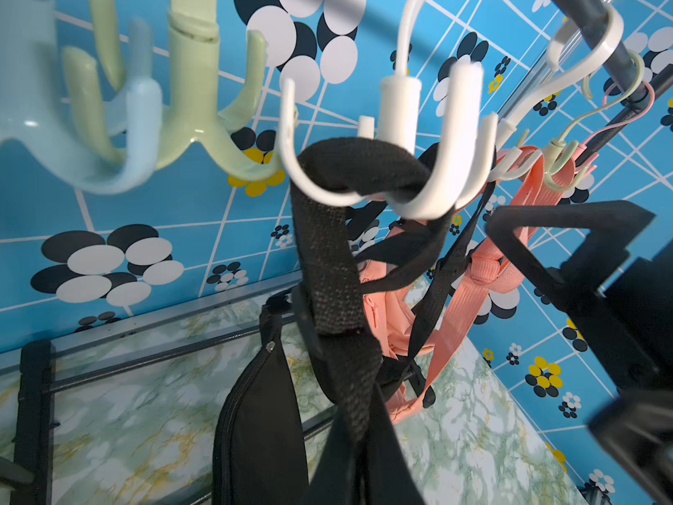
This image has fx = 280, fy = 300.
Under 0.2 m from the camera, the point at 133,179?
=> yes
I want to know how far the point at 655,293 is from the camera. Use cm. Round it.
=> 14 cm
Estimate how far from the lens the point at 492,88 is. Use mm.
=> 557 mm
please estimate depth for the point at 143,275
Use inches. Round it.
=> 18 in
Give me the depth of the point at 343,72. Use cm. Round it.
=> 37 cm
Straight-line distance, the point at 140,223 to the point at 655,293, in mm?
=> 499 mm
